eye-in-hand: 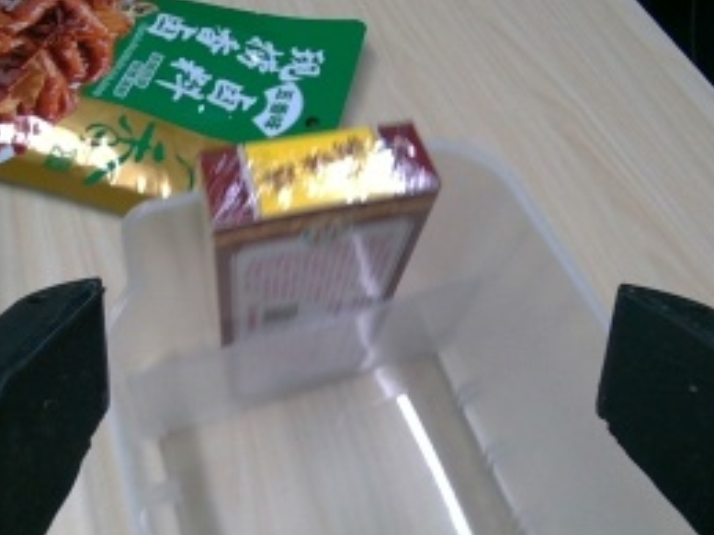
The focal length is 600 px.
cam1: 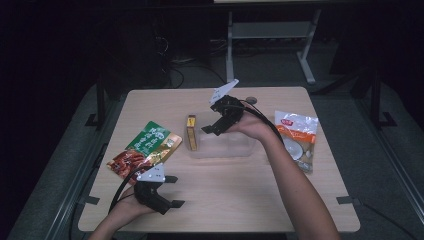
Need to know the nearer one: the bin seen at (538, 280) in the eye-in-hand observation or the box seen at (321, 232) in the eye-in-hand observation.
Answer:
The box, I think.
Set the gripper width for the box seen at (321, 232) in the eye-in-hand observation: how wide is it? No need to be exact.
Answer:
I'd put it at 59 mm.
